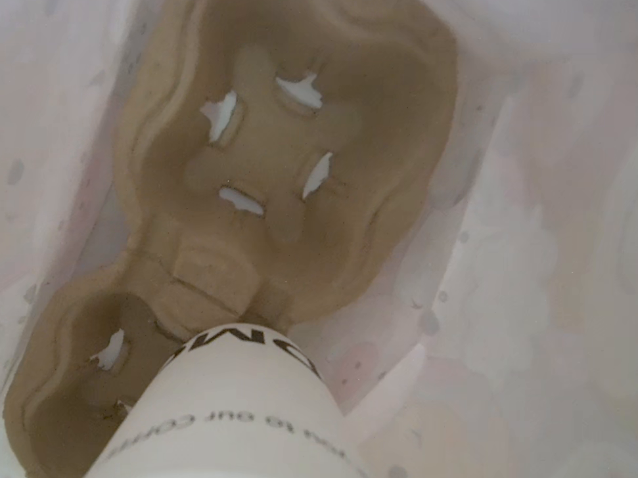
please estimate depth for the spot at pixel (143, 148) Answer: 14.4 centimeters
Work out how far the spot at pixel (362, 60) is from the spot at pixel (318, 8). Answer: 2.1 centimeters
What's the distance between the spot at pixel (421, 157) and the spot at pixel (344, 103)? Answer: 3.2 centimeters
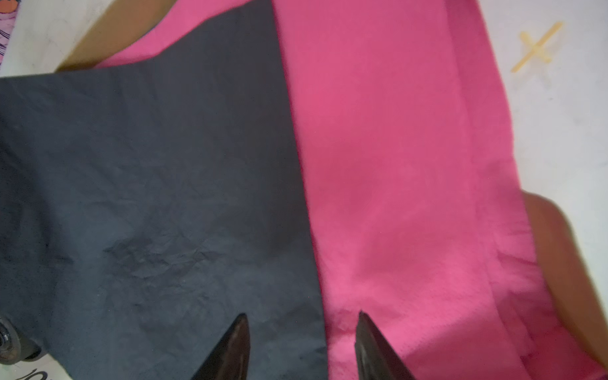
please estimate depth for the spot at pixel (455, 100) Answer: 9.6 centimeters
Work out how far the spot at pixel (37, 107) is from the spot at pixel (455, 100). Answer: 23.2 centimeters
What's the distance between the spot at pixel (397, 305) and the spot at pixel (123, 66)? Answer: 19.6 centimeters
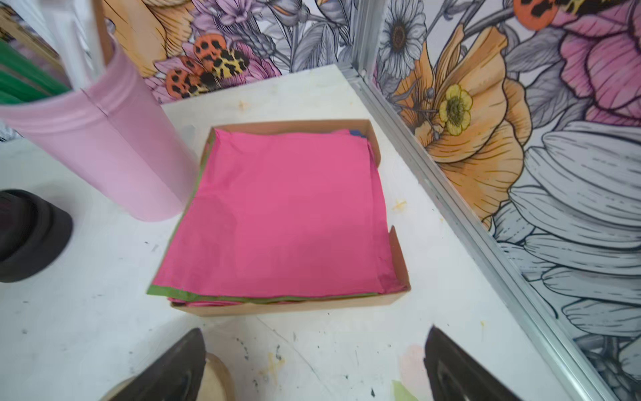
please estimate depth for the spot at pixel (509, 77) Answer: 25.4 centimeters
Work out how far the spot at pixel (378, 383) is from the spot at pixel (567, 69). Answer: 32.5 centimeters
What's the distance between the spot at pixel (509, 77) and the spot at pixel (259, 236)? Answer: 32.8 centimeters
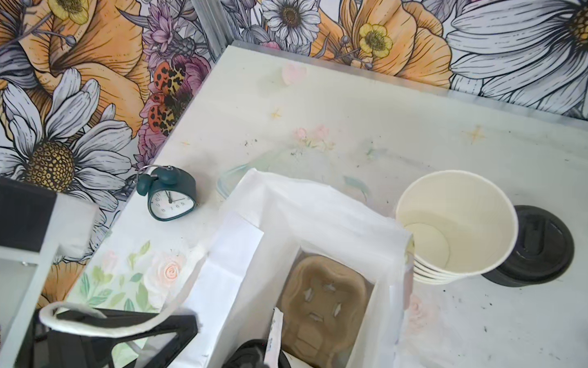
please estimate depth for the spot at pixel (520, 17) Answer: 41.2 centimeters
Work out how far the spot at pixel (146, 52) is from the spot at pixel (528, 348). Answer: 74.2 centimeters
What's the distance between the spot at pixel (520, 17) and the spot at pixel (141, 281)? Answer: 65.8 centimeters
